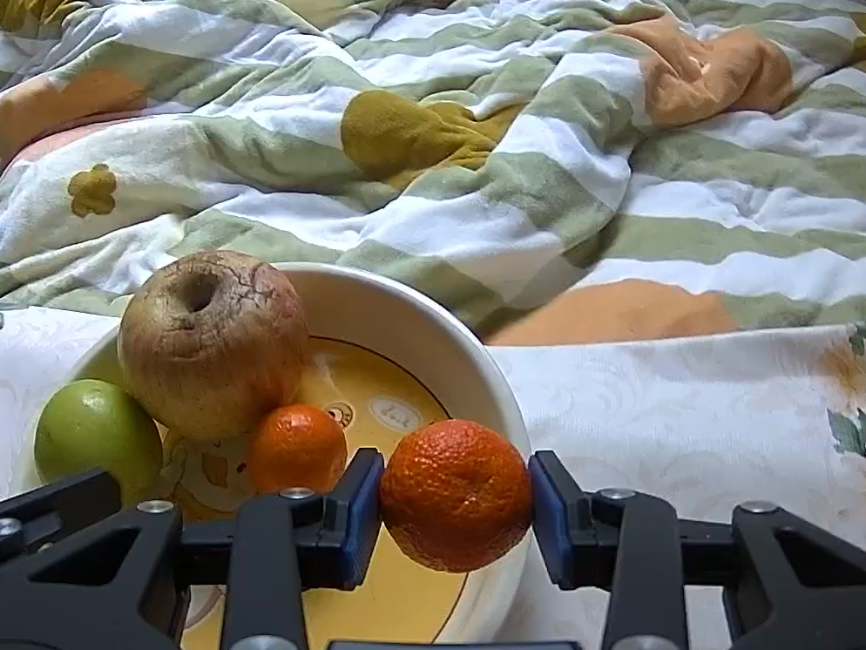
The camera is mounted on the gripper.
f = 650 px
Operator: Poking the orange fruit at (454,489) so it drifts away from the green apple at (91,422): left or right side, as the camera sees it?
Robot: left
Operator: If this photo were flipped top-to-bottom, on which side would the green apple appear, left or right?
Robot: left
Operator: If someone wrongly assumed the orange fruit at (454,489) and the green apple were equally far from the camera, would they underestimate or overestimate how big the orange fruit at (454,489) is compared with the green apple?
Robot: overestimate
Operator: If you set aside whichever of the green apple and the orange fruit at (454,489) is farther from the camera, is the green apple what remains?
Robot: no
